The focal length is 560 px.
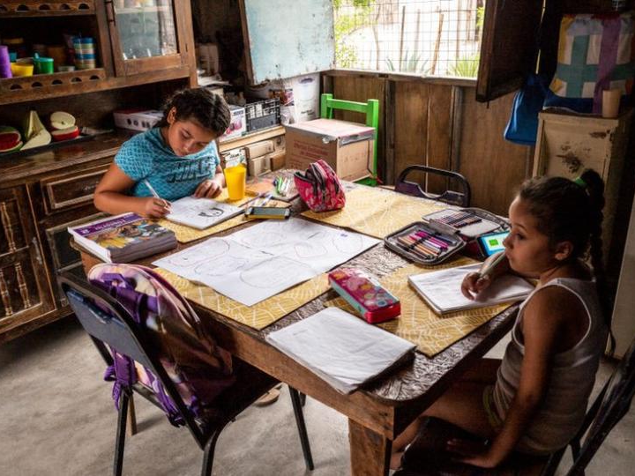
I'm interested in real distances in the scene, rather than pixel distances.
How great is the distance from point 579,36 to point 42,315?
9.31ft

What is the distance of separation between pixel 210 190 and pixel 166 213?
24 cm

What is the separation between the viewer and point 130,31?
300 cm

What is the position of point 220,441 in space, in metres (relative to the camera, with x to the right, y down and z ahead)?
(-0.37, 0.77, 2.12)

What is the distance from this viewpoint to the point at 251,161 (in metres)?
3.72

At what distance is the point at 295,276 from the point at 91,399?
136 cm

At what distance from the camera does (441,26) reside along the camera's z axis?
3666 mm

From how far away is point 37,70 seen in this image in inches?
107

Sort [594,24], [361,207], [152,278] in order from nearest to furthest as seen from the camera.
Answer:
1. [152,278]
2. [361,207]
3. [594,24]

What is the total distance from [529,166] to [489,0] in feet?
4.67

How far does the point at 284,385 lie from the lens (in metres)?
2.40

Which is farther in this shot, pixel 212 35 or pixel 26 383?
pixel 212 35

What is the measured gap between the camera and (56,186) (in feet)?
8.71

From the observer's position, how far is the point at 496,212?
3638 mm

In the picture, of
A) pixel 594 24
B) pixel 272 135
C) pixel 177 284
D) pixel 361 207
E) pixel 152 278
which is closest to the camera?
pixel 152 278

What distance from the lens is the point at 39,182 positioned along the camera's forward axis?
8.56 ft

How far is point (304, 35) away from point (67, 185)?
1.95 meters

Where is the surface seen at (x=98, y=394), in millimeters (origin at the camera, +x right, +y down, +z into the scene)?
(-941, 673, 2439)

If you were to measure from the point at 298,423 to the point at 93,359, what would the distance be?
126 centimetres

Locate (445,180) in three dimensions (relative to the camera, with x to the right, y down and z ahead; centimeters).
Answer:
(89, -40, 385)

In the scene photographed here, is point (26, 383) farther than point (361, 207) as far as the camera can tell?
Yes

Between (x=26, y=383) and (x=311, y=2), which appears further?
(x=311, y=2)

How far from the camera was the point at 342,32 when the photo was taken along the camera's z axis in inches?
165
